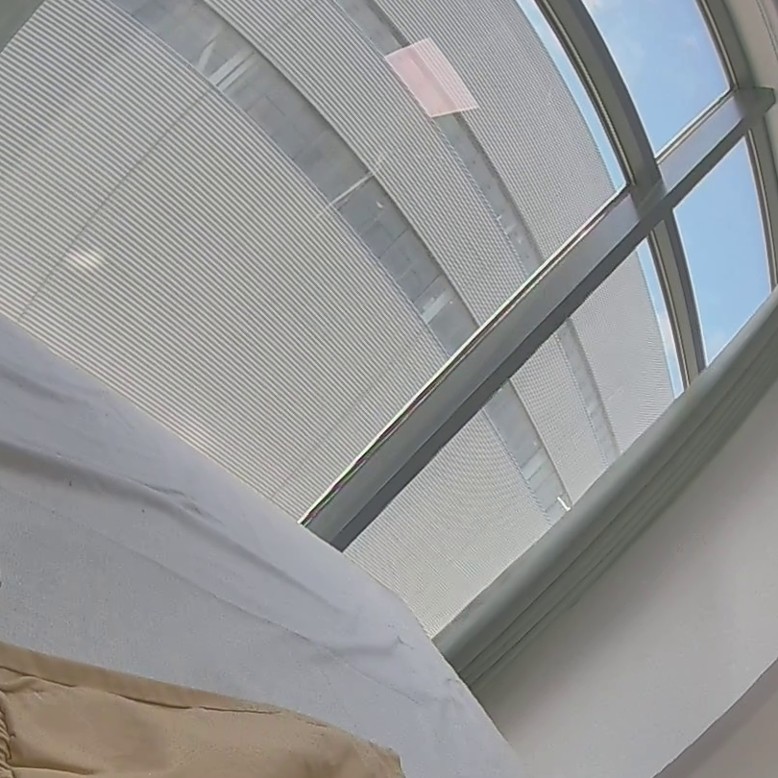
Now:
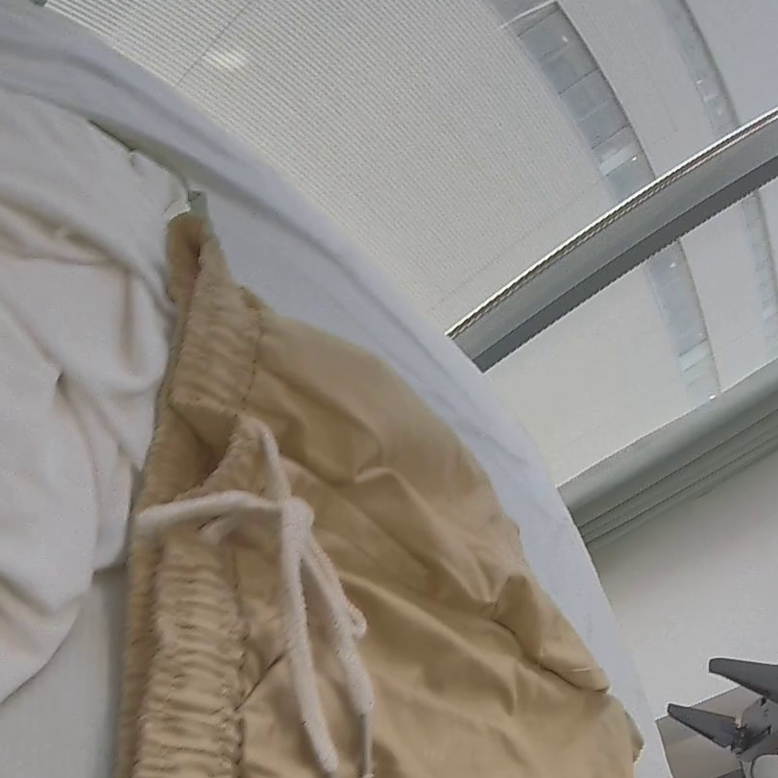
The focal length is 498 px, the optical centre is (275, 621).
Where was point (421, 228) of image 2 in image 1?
[263, 424]
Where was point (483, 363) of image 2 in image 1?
[343, 542]
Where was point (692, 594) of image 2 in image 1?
[589, 700]
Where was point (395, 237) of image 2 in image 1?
[239, 437]
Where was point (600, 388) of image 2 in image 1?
[457, 537]
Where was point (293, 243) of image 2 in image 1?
[117, 504]
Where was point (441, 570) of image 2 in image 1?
out of view
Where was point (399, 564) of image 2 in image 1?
out of view
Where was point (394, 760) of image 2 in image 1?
out of view
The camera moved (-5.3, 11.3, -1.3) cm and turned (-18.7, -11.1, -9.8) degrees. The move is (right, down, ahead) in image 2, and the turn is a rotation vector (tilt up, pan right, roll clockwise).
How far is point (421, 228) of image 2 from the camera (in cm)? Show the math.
Match in image 1: (263, 424)
Lens distortion: too large to triangulate
Depth by eye: about 102.7 cm
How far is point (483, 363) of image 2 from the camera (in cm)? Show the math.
Match in image 1: (343, 542)
Lens distortion: too large to triangulate
Depth by eye: about 128.0 cm
